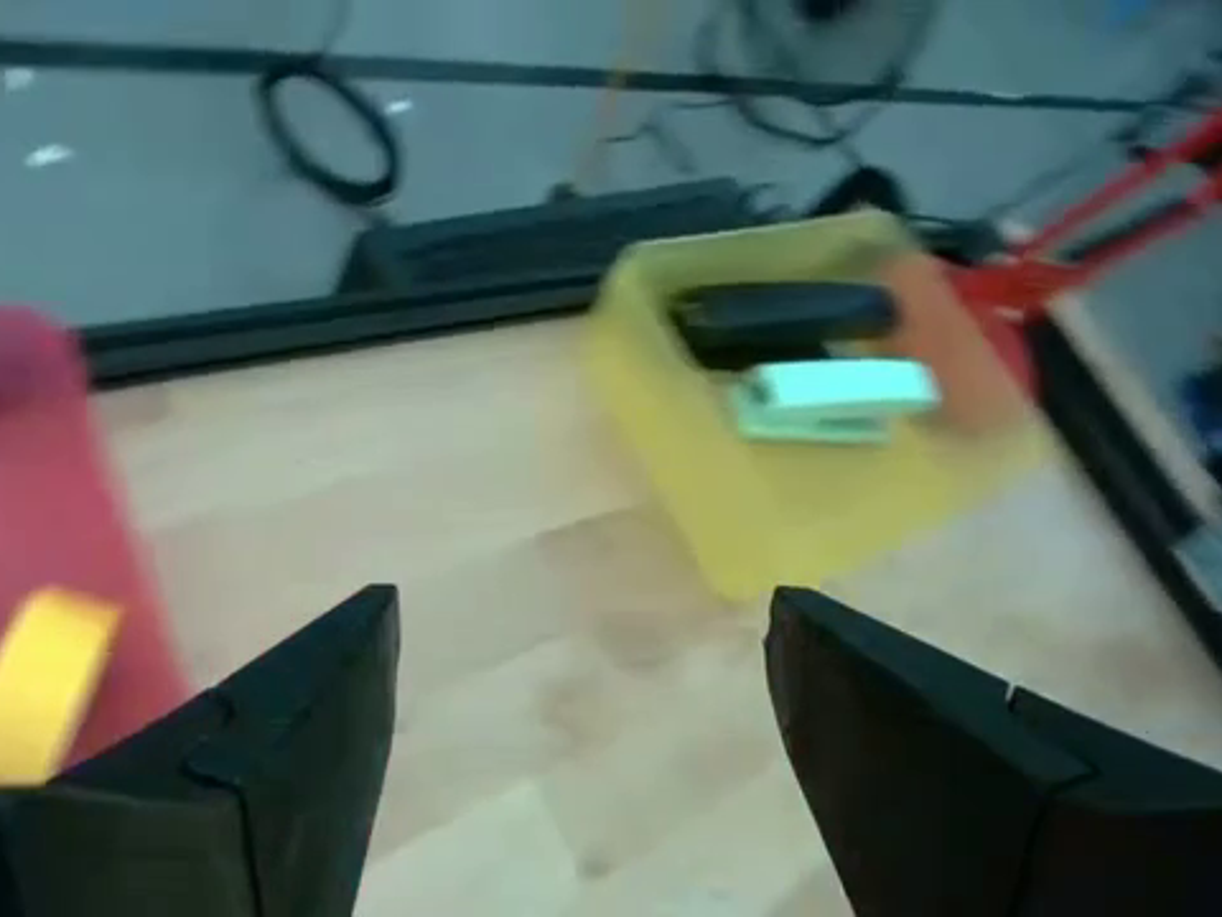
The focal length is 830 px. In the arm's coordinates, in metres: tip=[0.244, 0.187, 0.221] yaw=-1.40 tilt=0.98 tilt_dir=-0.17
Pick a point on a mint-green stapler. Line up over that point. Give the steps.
Mint-green stapler: at (838, 401)
Spot straight below the gripper: (244, 833)
Error right in the picture ≈ 0.286 m
Error up in the picture ≈ 0.238 m
Picture right, in the arm's axes = (cos(yaw), sin(yaw)) = (cos(-1.40), sin(-1.40)) = (0.170, -0.985)
Picture up, in the arm's axes = (-sin(yaw), cos(yaw)) = (0.985, 0.170)
Move = error right · picture right + error up · picture up = 0.286 · (0.170, -0.985) + 0.238 · (0.985, 0.170) = (0.283, -0.241) m
Target = tip + move = (0.244, 0.187) + (0.283, -0.241) = (0.527, -0.054) m
Distance to move = √(0.283² + (-0.241)²) = 0.372 m
Lined up before moving (within 0.02 m)? 0.372 ≥ 0.02, so no
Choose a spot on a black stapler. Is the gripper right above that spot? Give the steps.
Black stapler: at (780, 317)
Spot straight below the gripper: (244, 833)
Error right in the picture ≈ 0.247 m
Error up in the picture ≈ 0.281 m
Picture right, in the arm's axes = (cos(yaw), sin(yaw)) = (cos(-1.40), sin(-1.40)) = (0.170, -0.985)
Picture up, in the arm's axes = (-sin(yaw), cos(yaw)) = (0.985, 0.170)
Move = error right · picture right + error up · picture up = 0.247 · (0.170, -0.985) + 0.281 · (0.985, 0.170) = (0.319, -0.196) m
Target = tip + move = (0.244, 0.187) + (0.319, -0.196) = (0.563, -0.009) m
Distance to move = √(0.319² + (-0.196)²) = 0.374 m
Lined up (within 0.02 m)? 0.374 ≥ 0.02, so no
